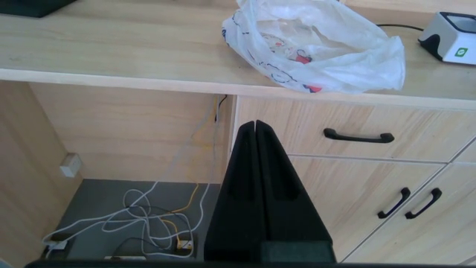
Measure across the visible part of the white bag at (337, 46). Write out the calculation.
Physical span: about 24.4 cm
Edge pixels: (230, 46), (403, 46)
Span in the image = 403 - 230 = 173 px
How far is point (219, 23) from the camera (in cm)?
53.0
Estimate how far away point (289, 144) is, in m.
0.445
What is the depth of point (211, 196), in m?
1.223
